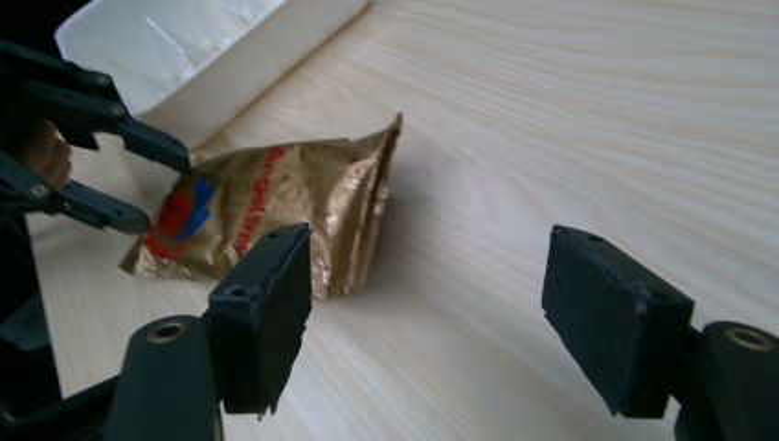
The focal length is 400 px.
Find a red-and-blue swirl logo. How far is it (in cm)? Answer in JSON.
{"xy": [184, 214], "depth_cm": 24.8}
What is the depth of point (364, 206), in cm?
18.3
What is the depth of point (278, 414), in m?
0.18
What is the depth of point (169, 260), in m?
0.25
